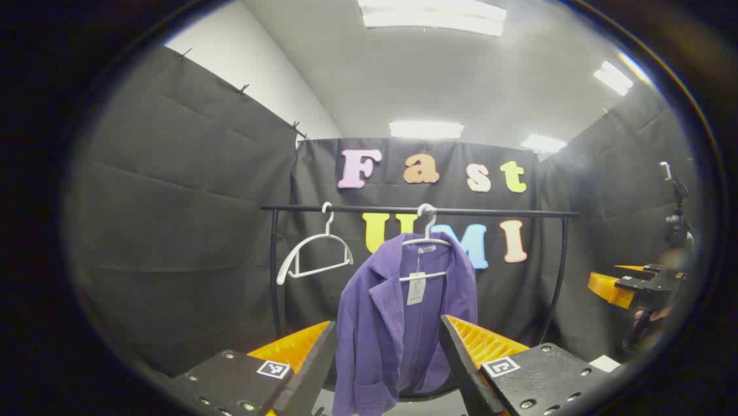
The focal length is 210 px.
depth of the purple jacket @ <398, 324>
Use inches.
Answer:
Roughly 14.9 in.
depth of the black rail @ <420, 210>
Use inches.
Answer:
Roughly 20.8 in.
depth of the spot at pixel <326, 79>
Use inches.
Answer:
Roughly 84.8 in.
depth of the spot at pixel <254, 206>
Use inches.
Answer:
Roughly 44.2 in.
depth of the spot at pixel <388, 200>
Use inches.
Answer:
Roughly 53.2 in.
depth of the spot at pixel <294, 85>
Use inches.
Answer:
Roughly 73.1 in.
